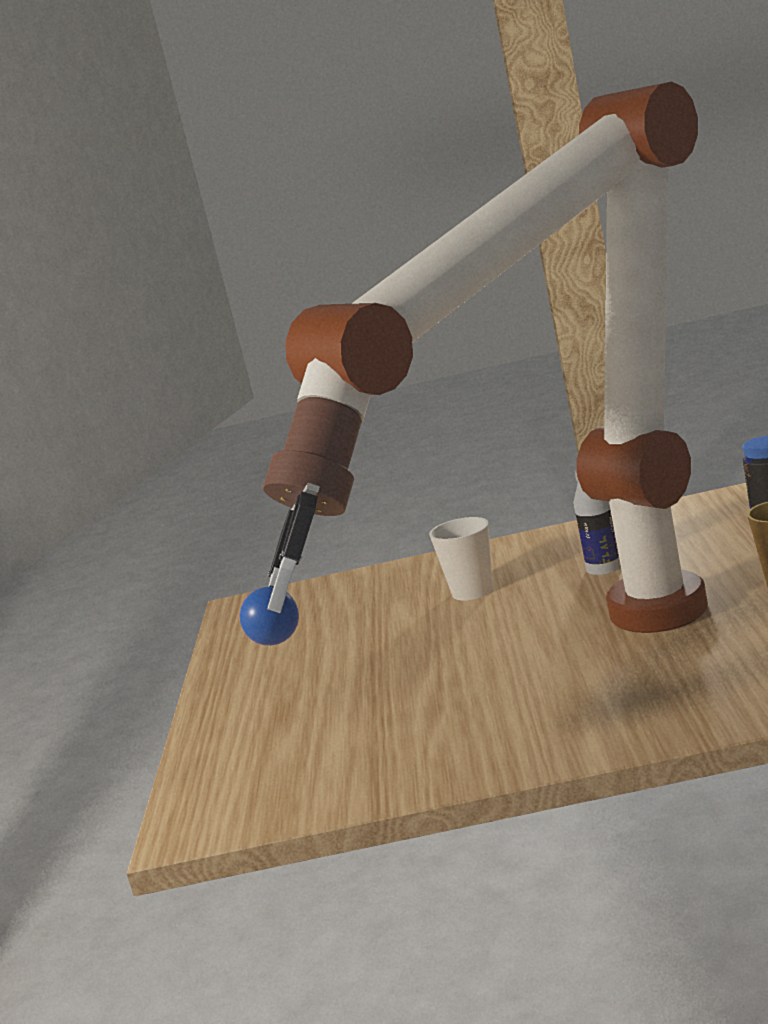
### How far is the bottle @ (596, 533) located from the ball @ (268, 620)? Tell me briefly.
The direct distance between the bottle @ (596, 533) and the ball @ (268, 620) works out to 0.65 metres.

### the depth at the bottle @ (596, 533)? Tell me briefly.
Along the camera's viewing axis, the bottle @ (596, 533) is 1.73 metres out.

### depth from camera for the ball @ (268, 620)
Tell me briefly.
Looking through the camera, the ball @ (268, 620) is about 1.22 metres away.

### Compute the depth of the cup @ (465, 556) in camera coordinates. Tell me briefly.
From where the picture was taken, the cup @ (465, 556) is about 1.74 metres away.

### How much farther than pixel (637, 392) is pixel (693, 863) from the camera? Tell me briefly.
Seen from the camera, pixel (693, 863) lies further off than pixel (637, 392) by about 0.67 metres.

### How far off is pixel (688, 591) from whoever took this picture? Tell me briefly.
Seen from the camera, pixel (688, 591) lies at a depth of 1.55 metres.

